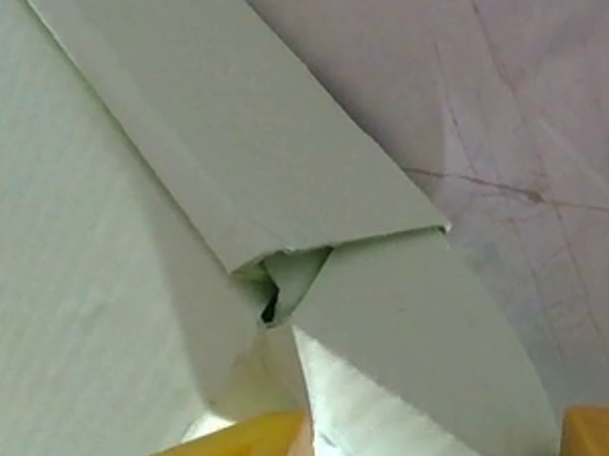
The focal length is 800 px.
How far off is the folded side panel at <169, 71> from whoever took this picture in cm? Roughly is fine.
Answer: About 11 cm.
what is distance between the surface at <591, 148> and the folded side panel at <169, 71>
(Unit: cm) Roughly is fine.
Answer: About 6 cm.
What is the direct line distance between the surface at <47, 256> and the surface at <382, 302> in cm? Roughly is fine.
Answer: About 5 cm.
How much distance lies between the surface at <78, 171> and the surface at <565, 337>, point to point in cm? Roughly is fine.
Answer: About 7 cm.
